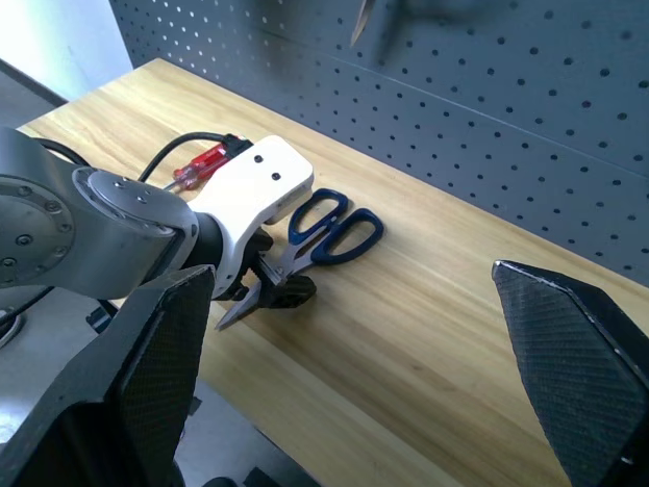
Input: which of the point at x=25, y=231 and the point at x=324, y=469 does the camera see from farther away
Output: the point at x=324, y=469
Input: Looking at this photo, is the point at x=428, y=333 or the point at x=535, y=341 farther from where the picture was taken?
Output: the point at x=428, y=333
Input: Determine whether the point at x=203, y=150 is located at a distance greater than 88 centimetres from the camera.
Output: no
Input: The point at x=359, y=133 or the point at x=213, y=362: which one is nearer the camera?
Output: the point at x=213, y=362
